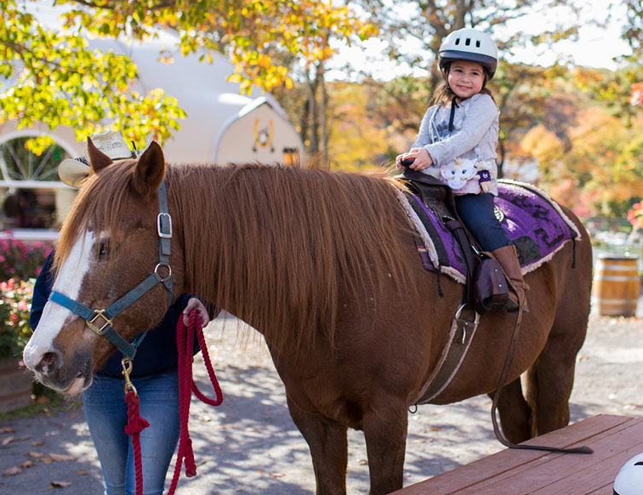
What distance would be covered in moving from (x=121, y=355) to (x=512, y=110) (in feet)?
52.9

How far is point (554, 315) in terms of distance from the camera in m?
3.48

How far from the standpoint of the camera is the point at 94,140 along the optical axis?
111 inches

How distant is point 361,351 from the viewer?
2.33 m

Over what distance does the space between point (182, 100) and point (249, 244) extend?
12503mm

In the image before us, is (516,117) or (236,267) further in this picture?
(516,117)

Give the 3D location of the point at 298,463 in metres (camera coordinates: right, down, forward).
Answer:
(-0.18, 1.70, 4.84)

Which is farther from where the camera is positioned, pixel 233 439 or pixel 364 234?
pixel 233 439

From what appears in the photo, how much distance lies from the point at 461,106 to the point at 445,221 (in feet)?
1.99

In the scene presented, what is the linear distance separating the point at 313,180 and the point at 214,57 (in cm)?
1420

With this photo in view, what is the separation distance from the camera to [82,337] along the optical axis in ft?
6.23

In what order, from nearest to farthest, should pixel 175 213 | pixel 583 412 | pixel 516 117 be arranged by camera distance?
1. pixel 175 213
2. pixel 583 412
3. pixel 516 117

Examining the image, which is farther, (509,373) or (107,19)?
(107,19)

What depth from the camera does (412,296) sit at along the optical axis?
8.03 ft

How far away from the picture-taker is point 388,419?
92.1 inches

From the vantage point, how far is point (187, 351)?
8.24 ft

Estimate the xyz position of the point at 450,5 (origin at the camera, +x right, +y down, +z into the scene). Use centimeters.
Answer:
(284, -533, 1350)

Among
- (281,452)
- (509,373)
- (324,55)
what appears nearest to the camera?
(509,373)

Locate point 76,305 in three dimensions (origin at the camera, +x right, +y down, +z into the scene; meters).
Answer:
(-0.76, 0.18, 1.89)

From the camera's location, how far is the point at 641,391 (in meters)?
6.80

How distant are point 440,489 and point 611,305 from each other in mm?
10313

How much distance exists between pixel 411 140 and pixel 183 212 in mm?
20272

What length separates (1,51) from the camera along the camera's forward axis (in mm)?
5928
